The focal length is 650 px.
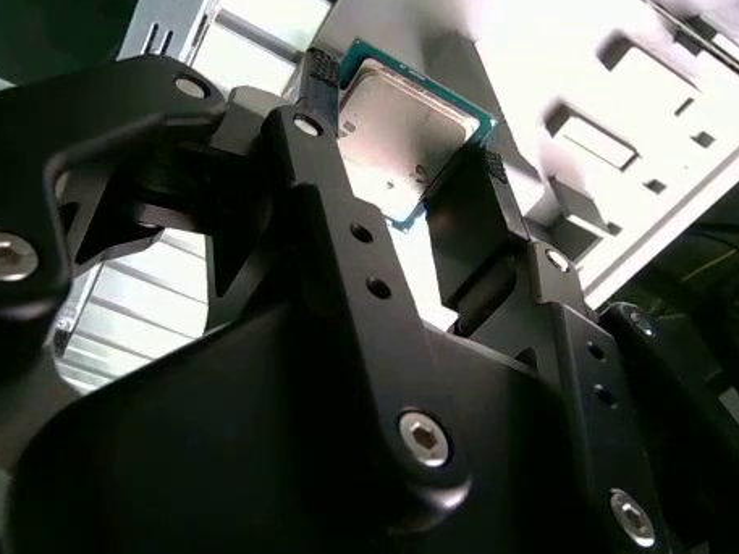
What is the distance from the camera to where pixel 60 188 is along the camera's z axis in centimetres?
8.1

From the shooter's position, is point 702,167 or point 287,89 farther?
point 702,167

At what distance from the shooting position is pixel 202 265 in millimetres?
447

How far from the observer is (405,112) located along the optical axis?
146 mm

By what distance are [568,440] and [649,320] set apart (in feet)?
0.188

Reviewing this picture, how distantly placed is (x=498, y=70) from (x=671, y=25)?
0.309ft

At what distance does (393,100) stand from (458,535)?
100mm

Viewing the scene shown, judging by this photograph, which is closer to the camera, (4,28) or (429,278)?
(4,28)

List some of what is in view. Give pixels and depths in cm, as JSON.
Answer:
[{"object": "pale fixture plate", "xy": [612, 47], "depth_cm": 34.9}, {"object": "cpu", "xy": [400, 147], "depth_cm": 15.3}]

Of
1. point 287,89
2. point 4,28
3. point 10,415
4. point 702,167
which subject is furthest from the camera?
point 702,167

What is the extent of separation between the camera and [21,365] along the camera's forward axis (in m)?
0.067

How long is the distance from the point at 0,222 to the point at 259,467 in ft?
0.125

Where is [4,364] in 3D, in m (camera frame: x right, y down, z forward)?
(-0.038, 0.009, 0.065)

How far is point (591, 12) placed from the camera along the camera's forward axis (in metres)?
0.337

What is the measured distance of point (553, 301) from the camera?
0.116m

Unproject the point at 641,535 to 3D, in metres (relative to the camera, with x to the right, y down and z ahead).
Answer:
(0.031, 0.030, 0.075)

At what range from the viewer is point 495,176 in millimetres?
147

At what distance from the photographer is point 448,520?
7.1 cm
